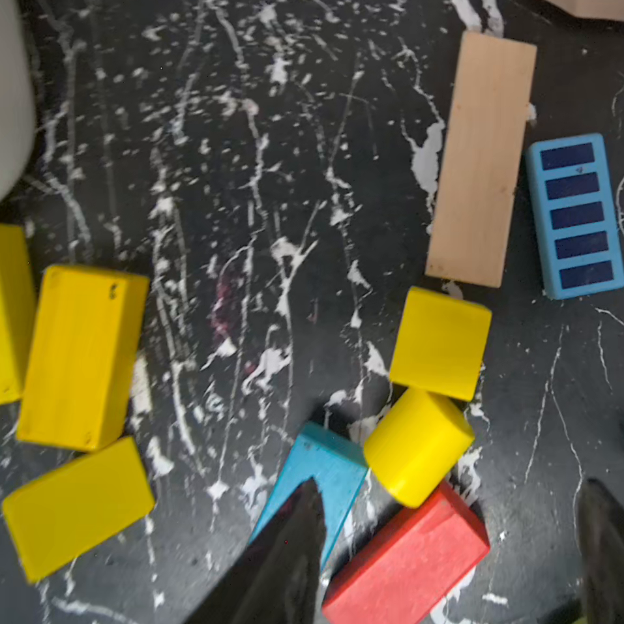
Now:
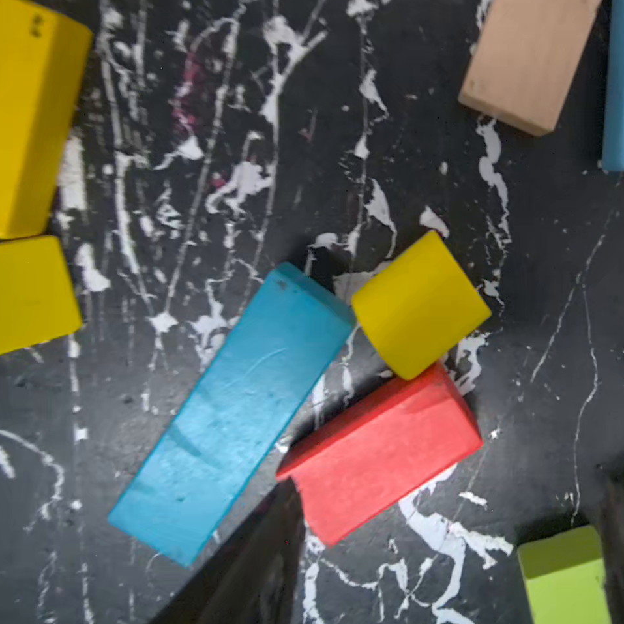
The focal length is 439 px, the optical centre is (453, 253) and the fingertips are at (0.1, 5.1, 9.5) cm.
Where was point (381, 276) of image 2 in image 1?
[382, 425]
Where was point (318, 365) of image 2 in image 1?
[345, 503]
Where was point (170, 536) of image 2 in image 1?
out of view
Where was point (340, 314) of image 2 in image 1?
[356, 460]
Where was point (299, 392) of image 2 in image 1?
[333, 529]
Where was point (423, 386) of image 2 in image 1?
[432, 507]
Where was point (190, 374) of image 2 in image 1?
[243, 530]
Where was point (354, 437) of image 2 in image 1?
[381, 562]
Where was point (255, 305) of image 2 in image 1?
[289, 465]
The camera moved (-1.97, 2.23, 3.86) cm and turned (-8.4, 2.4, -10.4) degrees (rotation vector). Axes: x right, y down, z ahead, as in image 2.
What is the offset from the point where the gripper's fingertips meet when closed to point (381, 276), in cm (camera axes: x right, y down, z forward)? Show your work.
Same point in image 1: (382, 425)
Lens distortion: small, but non-square pixels can throw off triangulation
Depth ≈ 12.6 cm
Right of the camera = (x - centre x) × depth / focal length = (381 - 453) × 12.6 / 439 = -2.1 cm
Down from the camera = (y - centre y) × depth / focal length = (276 - 253) × 12.6 / 439 = 0.7 cm
From the fingertips = (right, down, depth) - fingertips = (-2.1, 0.7, 12.6) - (0.1, 5.1, 9.5) = (-2.2, -4.4, 3.1) cm
Between the fingers? no
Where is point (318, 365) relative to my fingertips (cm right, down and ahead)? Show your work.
Same point in image 1: (345, 503)
Lens distortion: small, but non-square pixels can throw off triangulation
Depth ≈ 13.2 cm
Right of the camera ≈ -4.1 cm
Down from the camera ≈ 3.1 cm
From the fingertips = (right, down, depth) - fingertips = (-4.1, 3.1, 13.2) - (0.1, 5.1, 9.5) = (-4.2, -2.0, 3.7) cm
Between the fingers? no
